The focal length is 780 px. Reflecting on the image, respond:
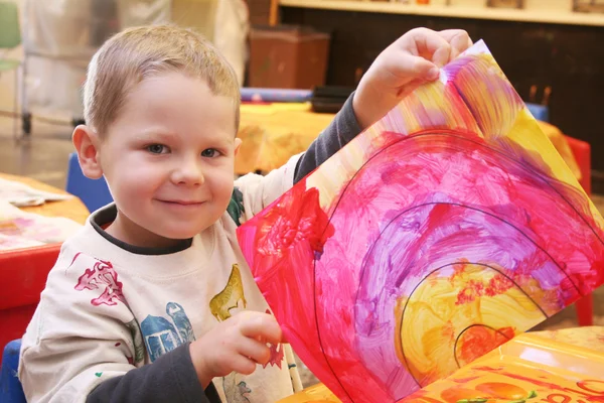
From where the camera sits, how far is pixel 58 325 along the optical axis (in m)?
0.67

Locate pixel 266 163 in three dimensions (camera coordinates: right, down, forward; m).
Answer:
(-0.10, -0.10, 2.12)

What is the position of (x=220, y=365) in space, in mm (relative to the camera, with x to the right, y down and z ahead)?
(-62, 125, 598)

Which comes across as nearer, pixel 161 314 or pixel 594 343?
pixel 161 314

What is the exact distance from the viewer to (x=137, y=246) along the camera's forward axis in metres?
0.76

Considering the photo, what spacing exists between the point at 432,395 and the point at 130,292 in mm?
293

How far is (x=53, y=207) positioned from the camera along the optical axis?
4.73 ft

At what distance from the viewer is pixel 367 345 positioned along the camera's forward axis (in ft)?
1.81

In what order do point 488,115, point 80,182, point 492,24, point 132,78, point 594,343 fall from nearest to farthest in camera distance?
point 488,115, point 132,78, point 594,343, point 80,182, point 492,24

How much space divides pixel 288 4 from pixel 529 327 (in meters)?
4.83

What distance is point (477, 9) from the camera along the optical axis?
447 centimetres

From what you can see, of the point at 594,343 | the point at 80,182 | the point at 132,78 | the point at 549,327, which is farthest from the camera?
the point at 549,327

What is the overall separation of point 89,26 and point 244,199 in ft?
14.4

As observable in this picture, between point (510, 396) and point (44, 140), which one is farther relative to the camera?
point (44, 140)

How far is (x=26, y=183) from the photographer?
1594mm

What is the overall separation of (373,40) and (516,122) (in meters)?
4.45

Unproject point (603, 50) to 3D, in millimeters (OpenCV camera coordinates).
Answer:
(1649, -823, 4266)

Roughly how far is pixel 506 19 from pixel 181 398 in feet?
13.8

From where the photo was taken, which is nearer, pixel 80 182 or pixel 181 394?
pixel 181 394

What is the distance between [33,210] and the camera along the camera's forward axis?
1415mm

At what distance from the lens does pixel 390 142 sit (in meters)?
0.60

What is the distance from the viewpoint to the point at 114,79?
2.36 ft

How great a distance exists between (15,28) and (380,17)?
2339 millimetres
